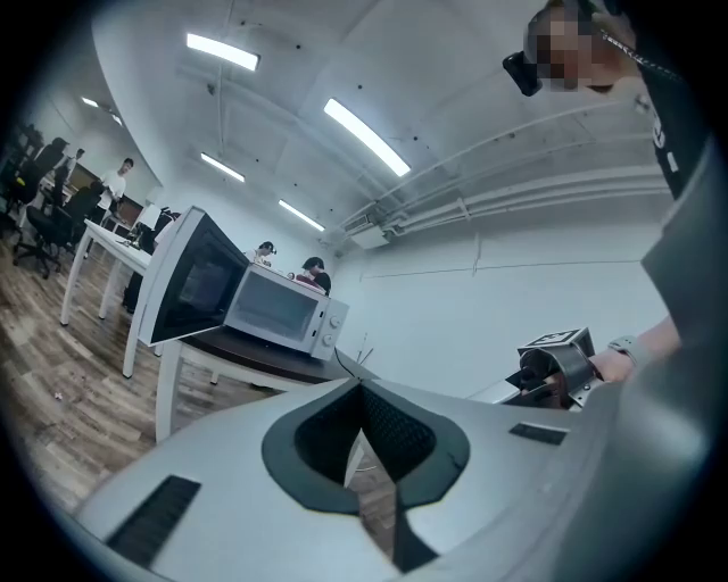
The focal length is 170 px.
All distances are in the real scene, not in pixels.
- Measure the straight-line distance from point column 364, row 136 to point column 381, row 242.
- roughly 2.19 meters
- Has point column 449, row 244 got more than 6 meters of space between it and the camera?
- no
- hey which is further back, point column 468, row 257 or point column 299, row 342
- point column 468, row 257
- Tell me: point column 280, row 157 or point column 364, row 136, which is nearer the camera?
- point column 364, row 136
- Please report how much more distance separates the camera from point column 381, row 242 than from point column 371, row 427.
- roughly 3.49 meters
